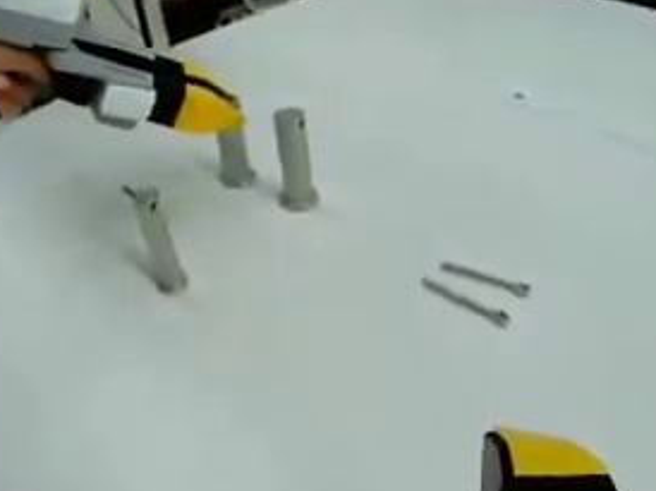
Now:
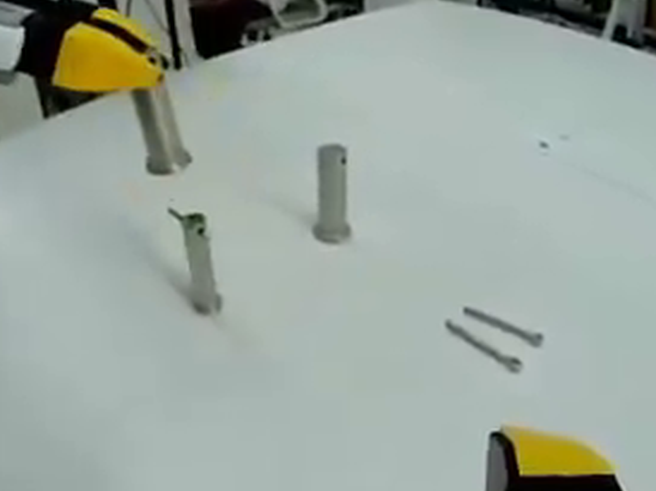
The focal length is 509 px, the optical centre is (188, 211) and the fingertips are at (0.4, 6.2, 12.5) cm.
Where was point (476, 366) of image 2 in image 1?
[458, 323]
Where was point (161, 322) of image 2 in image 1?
[130, 304]
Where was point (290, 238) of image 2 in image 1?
[257, 210]
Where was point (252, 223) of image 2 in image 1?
[217, 199]
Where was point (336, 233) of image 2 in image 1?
[302, 201]
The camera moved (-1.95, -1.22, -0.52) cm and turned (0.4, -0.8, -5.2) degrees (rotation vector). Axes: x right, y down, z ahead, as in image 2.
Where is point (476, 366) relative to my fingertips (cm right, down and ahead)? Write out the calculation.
Same point in image 1: (458, 323)
Lens distortion: too large to triangulate
Estimated depth ≈ 22.7 cm
Right of the camera ≈ 15.1 cm
Down from the camera ≈ 8.1 cm
Offset = (right, down, depth) - fingertips = (15.1, 8.1, 22.7) - (0.4, 6.2, 12.5) = (14.7, 1.9, 10.2) cm
Between the fingers? no
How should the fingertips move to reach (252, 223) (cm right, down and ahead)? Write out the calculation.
Same point in image 1: (217, 199)
Lens distortion: small
Without the rotation = (217, 199) rotated by (-0.4, 0.8, 5.2) degrees = (225, 206)
Parallax in x = 225 - 252 = -27 px
Pixels from centre = 225 - 188 = 37 px
Depth = (focal length · move right - pixels from centre · move ahead) / parallax = (509 · (-1.95) - 37 · (-0.52)) / (-27) = (-992.55 - (-19.24)) / (-27) = -973.31 / (-27) = 36.0 cm
Right of the camera = (x - centre x) · depth / focal length = (252 - 188) · 36.0 / 509 = 4.5 cm
Down from the camera = (y - centre y) · depth / focal length = (223 - 211) · 36.0 / 509 = 0.8 cm
Offset = (right, down, depth) - fingertips = (4.5, 0.8, 36.0) - (0.4, 6.2, 12.5) = (4.1, -5.4, 23.5) cm
Between the fingers? no
